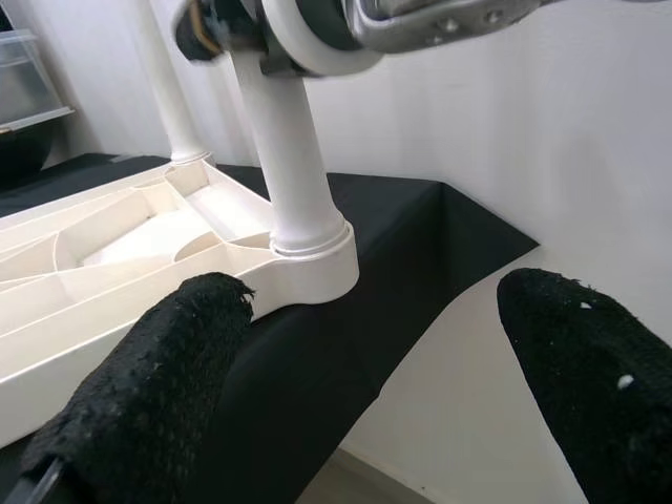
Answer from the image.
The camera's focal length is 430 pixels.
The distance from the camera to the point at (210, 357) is 7.8 cm.
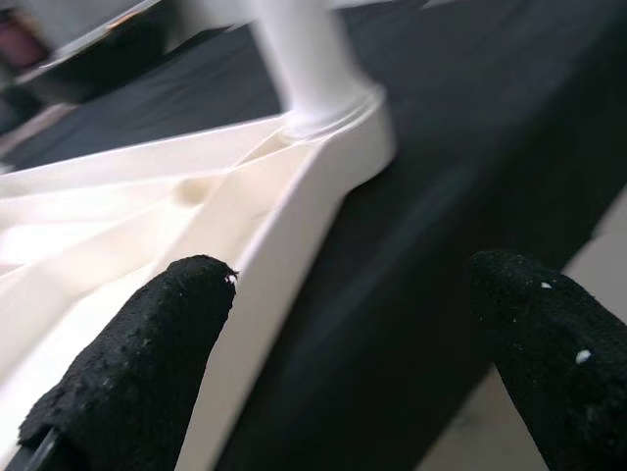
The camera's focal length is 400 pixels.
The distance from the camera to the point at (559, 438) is 6.7 cm.
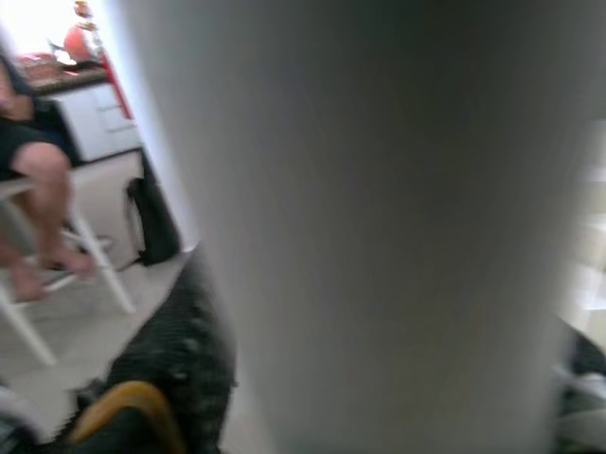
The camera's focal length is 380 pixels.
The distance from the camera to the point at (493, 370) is 6.7 cm.
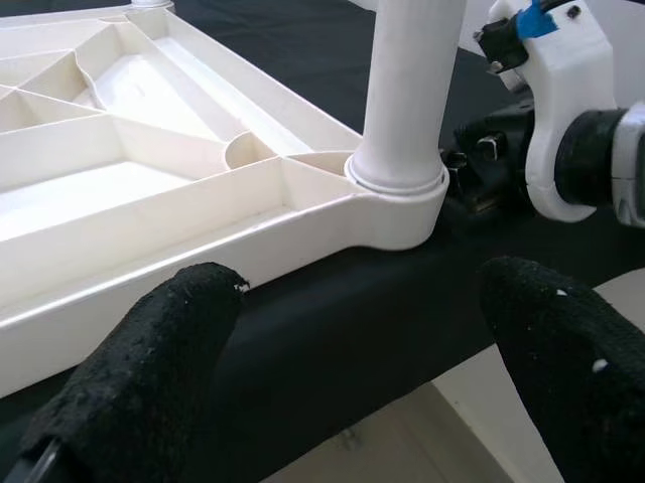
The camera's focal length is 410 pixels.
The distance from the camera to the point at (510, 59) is 21.9 cm.
